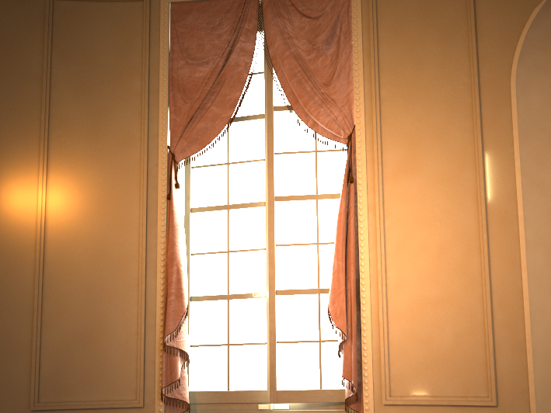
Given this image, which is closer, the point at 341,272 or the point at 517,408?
the point at 517,408

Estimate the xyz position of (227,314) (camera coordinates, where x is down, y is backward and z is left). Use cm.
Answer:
(73, -466, 32)

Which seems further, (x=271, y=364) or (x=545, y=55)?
(x=271, y=364)

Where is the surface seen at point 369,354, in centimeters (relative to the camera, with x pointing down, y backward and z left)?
(87, -397, -55)

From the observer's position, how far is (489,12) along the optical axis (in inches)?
152

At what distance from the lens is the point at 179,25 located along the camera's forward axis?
495 cm

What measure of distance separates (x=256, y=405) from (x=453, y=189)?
1889 millimetres

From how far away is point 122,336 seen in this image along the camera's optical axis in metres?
4.52

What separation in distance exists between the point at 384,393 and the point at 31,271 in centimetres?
241

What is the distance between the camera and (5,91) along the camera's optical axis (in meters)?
4.87

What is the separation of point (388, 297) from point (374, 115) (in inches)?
44.3

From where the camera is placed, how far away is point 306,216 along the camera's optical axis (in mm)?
4526

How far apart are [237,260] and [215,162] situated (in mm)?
721

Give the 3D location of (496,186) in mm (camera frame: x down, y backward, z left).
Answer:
(-111, -3649, -1190)

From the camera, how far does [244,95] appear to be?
4.74 meters

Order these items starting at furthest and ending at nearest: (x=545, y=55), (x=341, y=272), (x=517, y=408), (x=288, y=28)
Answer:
1. (x=288, y=28)
2. (x=341, y=272)
3. (x=545, y=55)
4. (x=517, y=408)

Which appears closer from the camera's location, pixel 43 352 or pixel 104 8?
pixel 43 352

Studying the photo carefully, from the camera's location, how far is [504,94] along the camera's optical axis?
3.70 m

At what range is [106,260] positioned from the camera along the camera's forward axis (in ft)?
15.2

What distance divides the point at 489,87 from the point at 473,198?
2.04ft

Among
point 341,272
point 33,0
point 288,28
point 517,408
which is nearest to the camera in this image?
point 517,408

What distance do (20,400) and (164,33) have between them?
2.61 metres

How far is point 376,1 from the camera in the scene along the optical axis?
14.5ft
